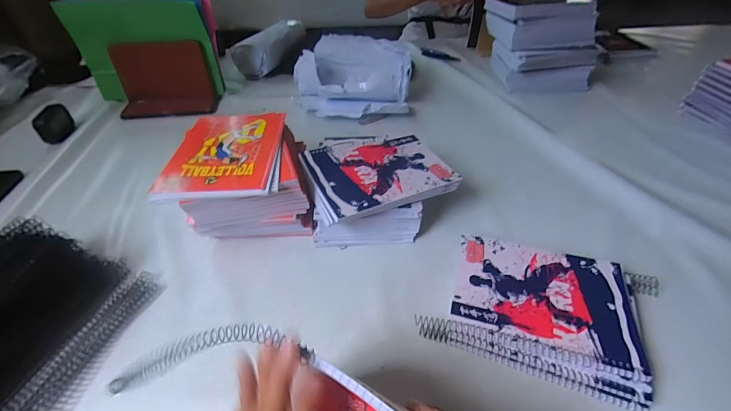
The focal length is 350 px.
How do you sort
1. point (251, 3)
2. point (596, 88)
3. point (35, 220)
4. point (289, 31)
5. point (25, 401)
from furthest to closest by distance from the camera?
point (251, 3), point (289, 31), point (596, 88), point (35, 220), point (25, 401)

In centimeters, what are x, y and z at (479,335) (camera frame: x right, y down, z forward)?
(12.5, 14.2, 38.6)

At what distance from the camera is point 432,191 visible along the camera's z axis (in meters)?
0.499

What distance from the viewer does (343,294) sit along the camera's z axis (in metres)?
0.461

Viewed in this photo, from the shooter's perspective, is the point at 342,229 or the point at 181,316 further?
the point at 342,229

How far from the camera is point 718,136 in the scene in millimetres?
696

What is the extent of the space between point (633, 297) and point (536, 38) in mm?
620

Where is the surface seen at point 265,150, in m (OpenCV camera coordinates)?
(-0.143, -0.079, 0.506)

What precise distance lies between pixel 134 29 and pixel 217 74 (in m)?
0.178

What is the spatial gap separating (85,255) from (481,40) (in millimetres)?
1077

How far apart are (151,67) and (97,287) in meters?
0.574

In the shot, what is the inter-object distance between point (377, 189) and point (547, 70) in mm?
627

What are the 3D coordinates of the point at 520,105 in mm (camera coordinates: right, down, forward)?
(378, -245, 860)

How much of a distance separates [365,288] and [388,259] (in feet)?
0.184

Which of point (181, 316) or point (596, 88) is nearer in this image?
point (181, 316)

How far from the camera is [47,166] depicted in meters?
0.661

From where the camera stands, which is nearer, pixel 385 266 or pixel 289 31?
pixel 385 266

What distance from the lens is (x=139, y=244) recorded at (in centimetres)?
51.4

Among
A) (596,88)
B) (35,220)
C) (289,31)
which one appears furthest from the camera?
(289,31)

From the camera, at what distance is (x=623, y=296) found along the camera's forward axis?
0.413 m

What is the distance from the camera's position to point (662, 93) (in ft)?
3.569

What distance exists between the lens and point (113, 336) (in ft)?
1.368

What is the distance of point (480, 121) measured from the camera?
2.450 ft
